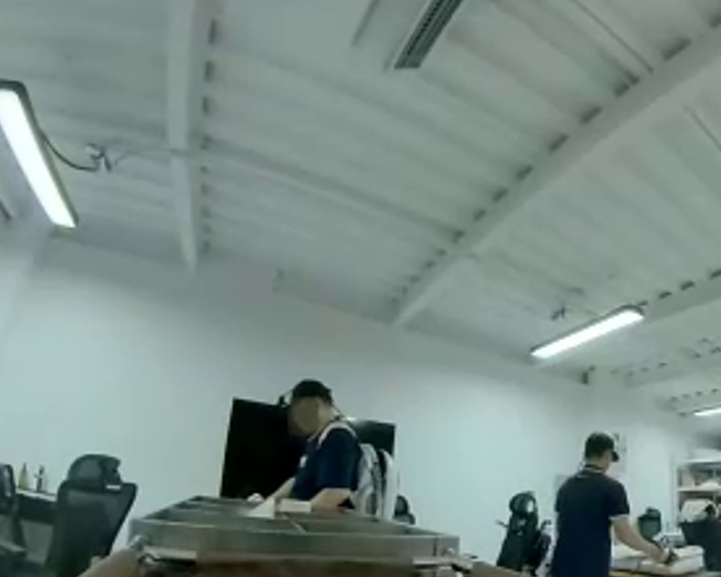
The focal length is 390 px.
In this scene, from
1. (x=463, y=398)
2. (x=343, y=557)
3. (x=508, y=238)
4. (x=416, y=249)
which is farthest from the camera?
(x=463, y=398)

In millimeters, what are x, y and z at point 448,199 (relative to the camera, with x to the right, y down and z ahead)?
(538, -592, 2661)

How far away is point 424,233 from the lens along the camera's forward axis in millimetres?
3001

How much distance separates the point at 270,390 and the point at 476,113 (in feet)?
8.267

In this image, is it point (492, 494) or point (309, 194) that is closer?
point (309, 194)

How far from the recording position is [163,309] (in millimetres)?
3331

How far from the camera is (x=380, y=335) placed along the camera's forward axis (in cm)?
384.2

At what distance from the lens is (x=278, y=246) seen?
350.0 cm

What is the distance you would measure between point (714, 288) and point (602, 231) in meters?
1.136

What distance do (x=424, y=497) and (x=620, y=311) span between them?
2.372m

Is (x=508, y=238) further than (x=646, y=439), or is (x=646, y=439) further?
(x=646, y=439)

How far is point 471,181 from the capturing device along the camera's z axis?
8.162 feet

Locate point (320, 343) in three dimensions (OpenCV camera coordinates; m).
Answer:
(-0.364, 0.472, 3.676)

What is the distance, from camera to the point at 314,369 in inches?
140.02

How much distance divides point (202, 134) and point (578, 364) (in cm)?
420.5

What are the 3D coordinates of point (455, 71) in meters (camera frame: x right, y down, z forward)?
(0.373, -1.045, 1.886)

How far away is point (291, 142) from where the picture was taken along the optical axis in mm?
2485

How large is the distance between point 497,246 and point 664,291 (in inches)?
60.44

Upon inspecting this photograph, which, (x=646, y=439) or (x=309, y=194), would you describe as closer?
(x=309, y=194)

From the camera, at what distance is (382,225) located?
3.015 meters

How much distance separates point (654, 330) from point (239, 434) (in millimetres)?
3761

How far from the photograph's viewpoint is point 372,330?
385.4 cm

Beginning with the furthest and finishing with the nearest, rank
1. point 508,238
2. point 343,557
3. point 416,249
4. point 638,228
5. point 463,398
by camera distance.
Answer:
point 463,398 → point 416,249 → point 508,238 → point 638,228 → point 343,557
